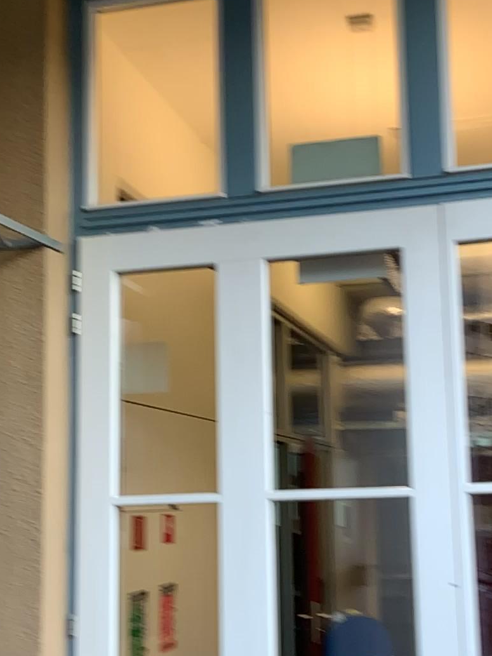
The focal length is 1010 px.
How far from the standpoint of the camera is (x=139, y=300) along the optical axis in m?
4.20

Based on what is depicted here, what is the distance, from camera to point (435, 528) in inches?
117

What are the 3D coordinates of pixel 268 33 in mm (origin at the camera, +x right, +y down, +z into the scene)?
(91, -1172, 4069)

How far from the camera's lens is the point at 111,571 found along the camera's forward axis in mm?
3280

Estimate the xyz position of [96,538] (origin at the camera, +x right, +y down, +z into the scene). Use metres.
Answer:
(-0.48, 0.67, 3.27)

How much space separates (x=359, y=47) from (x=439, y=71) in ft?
3.32

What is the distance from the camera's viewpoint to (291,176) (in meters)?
3.42

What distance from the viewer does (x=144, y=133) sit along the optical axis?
4.33 m

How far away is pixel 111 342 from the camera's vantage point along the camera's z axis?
347 cm

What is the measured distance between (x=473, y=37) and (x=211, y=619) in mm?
2773

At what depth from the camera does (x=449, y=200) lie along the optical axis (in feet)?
10.3

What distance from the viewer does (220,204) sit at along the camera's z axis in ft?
11.2

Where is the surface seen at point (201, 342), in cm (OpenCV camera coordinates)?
(-18, 6, 408)

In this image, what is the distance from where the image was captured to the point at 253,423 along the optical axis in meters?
3.21
